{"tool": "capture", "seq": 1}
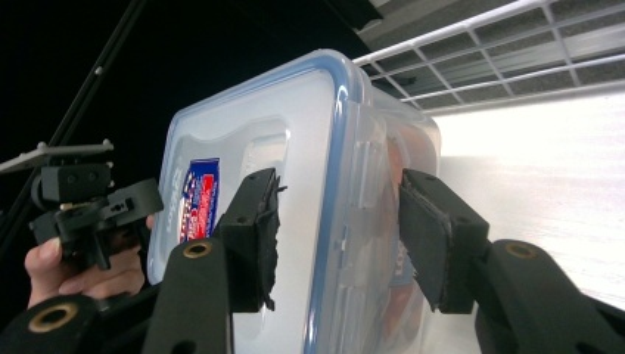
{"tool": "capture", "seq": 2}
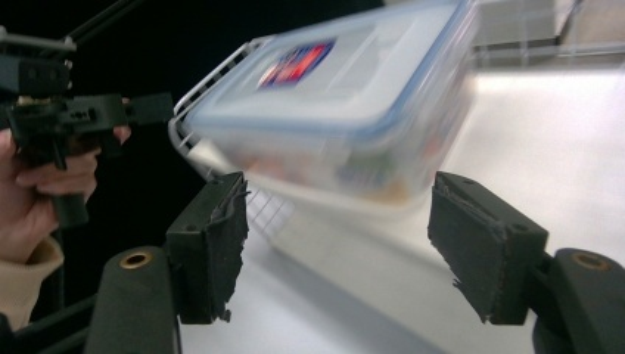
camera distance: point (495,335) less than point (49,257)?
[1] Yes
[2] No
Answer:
1
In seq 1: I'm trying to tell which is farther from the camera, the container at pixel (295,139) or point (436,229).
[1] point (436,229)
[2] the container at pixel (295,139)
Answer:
2
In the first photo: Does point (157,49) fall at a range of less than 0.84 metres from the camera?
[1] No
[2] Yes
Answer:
1
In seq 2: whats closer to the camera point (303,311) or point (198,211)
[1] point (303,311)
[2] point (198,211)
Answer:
2
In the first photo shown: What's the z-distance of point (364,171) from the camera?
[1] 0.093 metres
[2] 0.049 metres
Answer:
1
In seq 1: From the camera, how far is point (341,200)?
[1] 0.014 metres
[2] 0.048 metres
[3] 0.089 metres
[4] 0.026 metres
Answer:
3
